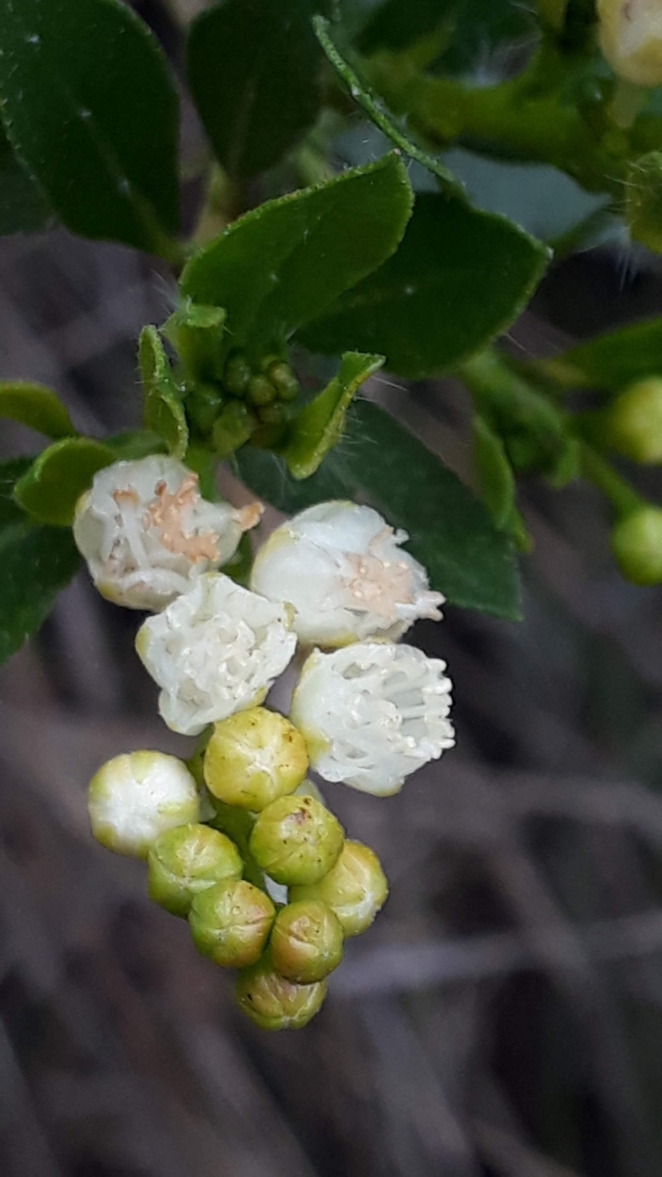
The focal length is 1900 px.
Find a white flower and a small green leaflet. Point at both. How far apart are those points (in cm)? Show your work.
White flower: pixel (344, 574), depth ≈ 6.5 cm
Small green leaflet: pixel (405, 505), depth ≈ 7.7 cm
Gap across the image ≈ 0.4 cm
Depth gap = 7.7 − 6.5 = 1.2 cm
Distance = √(gap across the image² + depth gap²) = √(0.4² + 1.2²) = 1.3 cm
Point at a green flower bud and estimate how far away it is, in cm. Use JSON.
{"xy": [140, 800], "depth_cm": 6.1}
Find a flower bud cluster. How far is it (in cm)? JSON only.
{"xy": [254, 752], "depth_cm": 6.0}
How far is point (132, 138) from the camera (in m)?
0.074
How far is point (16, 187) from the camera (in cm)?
8.0
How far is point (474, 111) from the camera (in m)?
0.077
